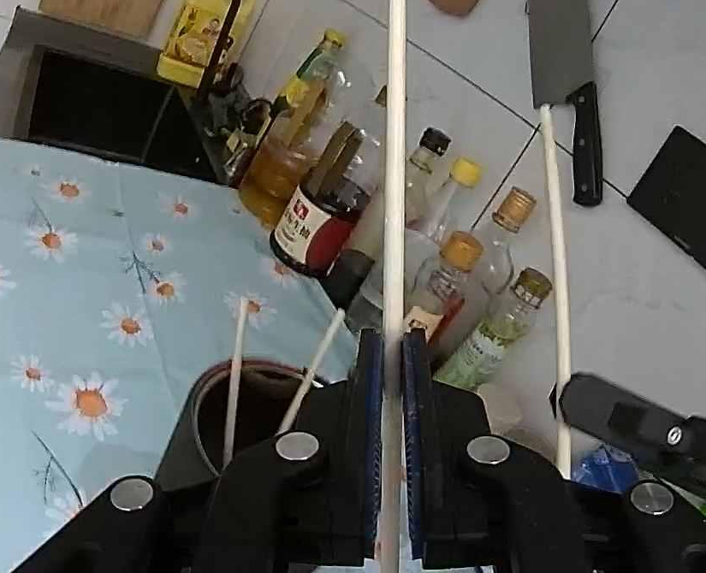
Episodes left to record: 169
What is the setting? A kitchen counter
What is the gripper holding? The gripper is holding a long, thin, pale stick that looks like a chopstick.
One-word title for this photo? Chopsticks
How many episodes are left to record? There are 169 episodes left to record.
Please determine how far apart the cleaver at pixel column 565, row 52 and the point at pixel column 111, row 112 are. Give it in millimetres. approximately 729 millimetres
